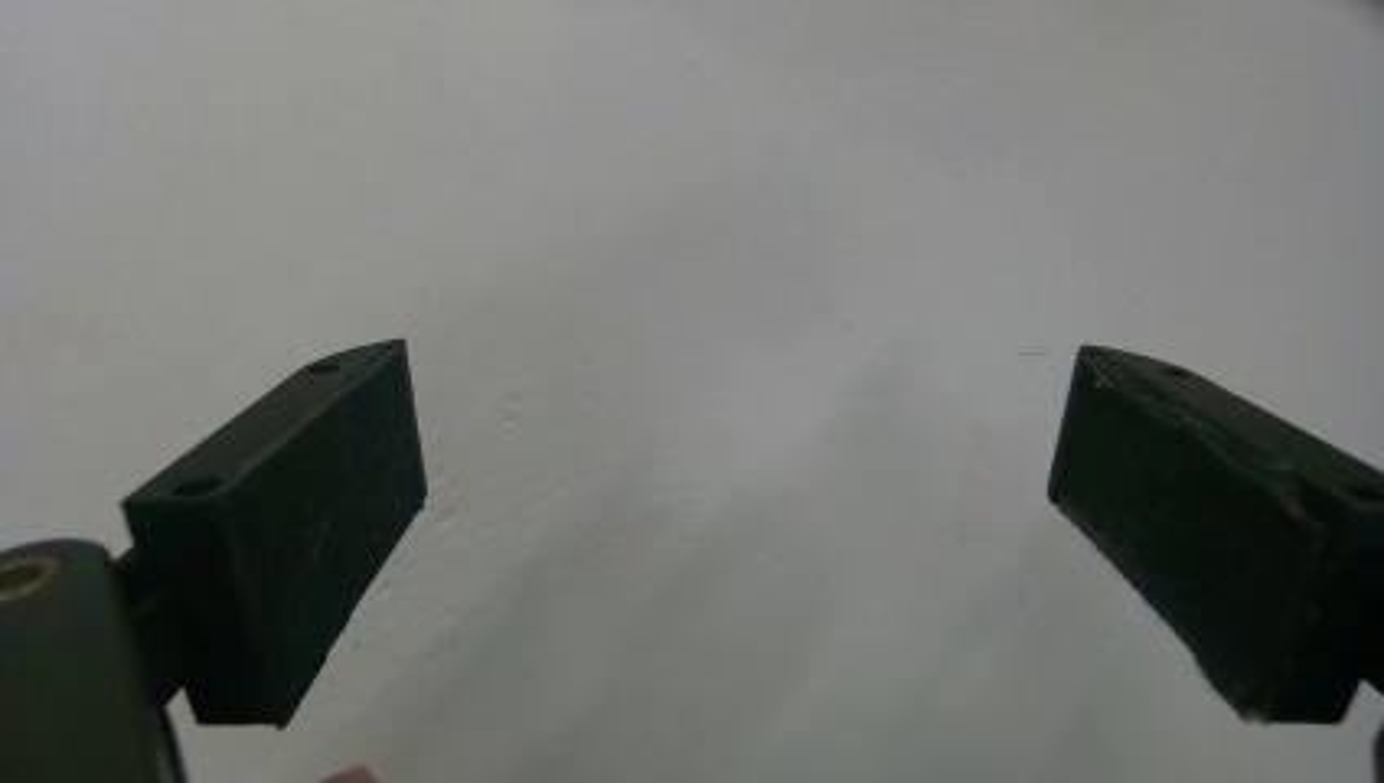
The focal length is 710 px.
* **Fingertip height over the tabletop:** 3.1 centimeters
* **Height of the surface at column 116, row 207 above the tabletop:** 0.0 centimeters
